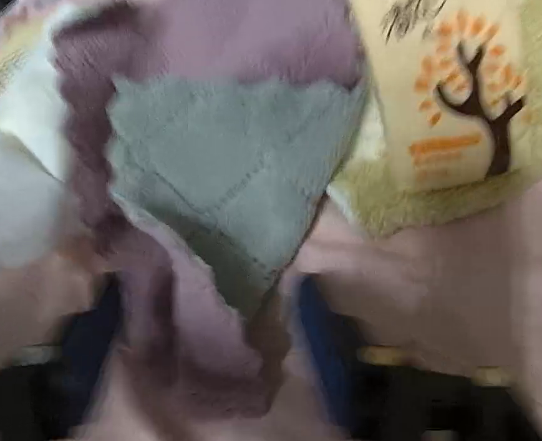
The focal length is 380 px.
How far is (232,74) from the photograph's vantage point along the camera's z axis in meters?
0.147

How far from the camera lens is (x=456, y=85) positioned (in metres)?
0.099

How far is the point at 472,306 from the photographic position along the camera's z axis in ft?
0.394

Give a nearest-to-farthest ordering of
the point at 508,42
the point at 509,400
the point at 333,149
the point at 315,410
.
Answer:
the point at 509,400 < the point at 508,42 < the point at 315,410 < the point at 333,149

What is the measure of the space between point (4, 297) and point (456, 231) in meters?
0.197

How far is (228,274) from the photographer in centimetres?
12.6

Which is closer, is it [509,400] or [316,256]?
[509,400]

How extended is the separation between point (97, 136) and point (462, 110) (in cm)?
12.2

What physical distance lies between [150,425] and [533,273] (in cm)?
14.9

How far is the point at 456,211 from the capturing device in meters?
0.129

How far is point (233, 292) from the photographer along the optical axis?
0.127 meters

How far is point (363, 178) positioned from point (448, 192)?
32 millimetres

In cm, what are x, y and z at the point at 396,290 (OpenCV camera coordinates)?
(4.4, 2.5, 12.8)

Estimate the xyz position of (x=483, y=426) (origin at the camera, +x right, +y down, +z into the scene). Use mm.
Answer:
(43, 41, 59)

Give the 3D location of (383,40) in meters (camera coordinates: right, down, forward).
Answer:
(0.034, -0.049, 0.097)

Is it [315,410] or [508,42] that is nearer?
[508,42]

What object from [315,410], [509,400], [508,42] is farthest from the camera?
[315,410]

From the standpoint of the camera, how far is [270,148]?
0.126 m

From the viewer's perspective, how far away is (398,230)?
137mm

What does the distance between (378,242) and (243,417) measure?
0.252ft

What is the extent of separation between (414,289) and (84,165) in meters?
0.122

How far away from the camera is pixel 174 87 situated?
0.122m

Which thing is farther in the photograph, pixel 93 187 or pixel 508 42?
pixel 93 187
